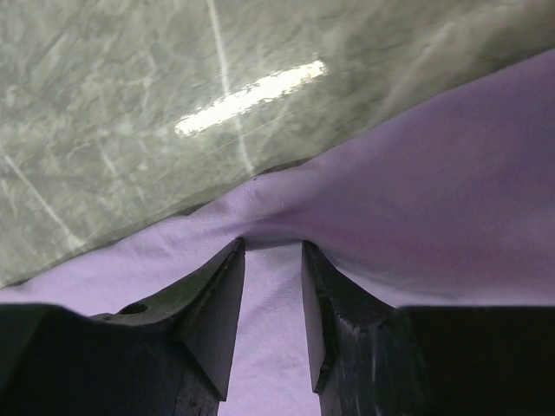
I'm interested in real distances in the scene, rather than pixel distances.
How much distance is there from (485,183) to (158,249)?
0.499 feet

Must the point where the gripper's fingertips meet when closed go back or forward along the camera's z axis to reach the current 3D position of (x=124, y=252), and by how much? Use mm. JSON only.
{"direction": "forward", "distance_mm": 40}

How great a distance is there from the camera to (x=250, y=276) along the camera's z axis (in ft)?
0.553

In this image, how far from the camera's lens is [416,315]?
33 mm

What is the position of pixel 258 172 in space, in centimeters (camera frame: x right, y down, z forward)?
(-1.1, -1.4, 14.3)

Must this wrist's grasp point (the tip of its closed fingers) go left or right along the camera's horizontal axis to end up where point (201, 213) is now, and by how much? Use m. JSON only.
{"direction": "left", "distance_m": 0.034}

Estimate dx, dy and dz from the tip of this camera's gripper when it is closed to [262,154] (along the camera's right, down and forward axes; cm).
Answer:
(-0.4, -3.9, -1.0)

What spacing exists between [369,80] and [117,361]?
106 mm

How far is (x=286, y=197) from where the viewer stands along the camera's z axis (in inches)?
5.56

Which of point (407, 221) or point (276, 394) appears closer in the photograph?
point (407, 221)

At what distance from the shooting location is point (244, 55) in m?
0.124

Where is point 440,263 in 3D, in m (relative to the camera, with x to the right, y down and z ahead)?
(0.061, 0.022, 0.133)

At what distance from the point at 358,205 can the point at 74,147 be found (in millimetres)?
143

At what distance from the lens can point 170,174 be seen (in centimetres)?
15.9

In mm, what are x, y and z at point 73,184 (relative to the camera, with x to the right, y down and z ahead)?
(-114, -12, 182)

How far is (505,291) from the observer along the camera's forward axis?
13.0 centimetres

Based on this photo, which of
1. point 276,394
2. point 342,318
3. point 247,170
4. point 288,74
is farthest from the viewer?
point 276,394

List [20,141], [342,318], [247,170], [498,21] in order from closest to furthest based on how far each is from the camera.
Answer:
[342,318] < [498,21] < [247,170] < [20,141]

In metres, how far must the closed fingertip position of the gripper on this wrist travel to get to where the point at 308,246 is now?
0.020

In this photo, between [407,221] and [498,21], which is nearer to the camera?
[498,21]

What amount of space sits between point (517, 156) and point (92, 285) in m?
0.232

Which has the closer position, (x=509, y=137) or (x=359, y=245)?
(x=509, y=137)

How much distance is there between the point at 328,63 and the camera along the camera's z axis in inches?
4.57

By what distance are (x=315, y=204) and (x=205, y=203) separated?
53 mm

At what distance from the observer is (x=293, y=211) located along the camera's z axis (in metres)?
0.143

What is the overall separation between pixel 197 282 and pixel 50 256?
176 mm

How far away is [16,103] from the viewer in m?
0.169
